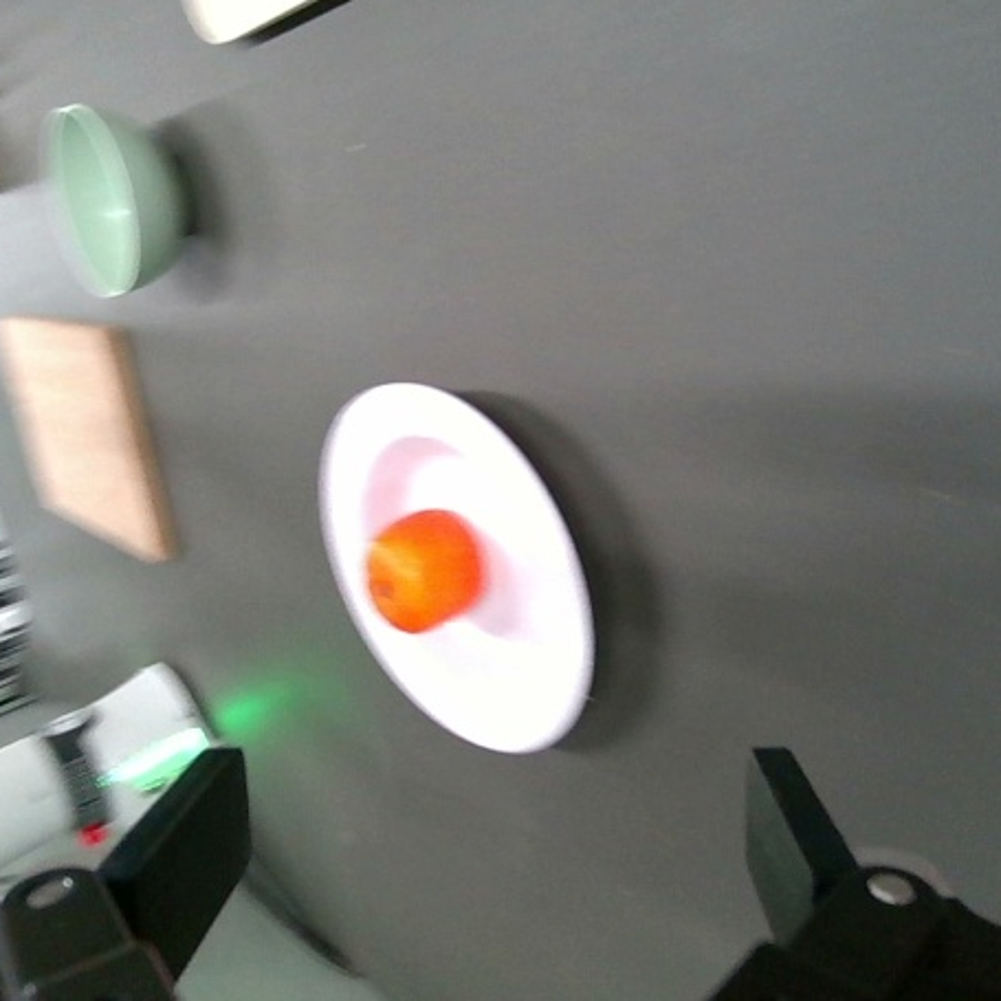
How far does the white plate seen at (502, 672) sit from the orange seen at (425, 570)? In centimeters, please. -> Around 7.8 cm
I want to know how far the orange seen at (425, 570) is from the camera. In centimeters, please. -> Around 46.5 cm
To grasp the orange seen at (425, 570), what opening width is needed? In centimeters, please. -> Around 6.5 cm
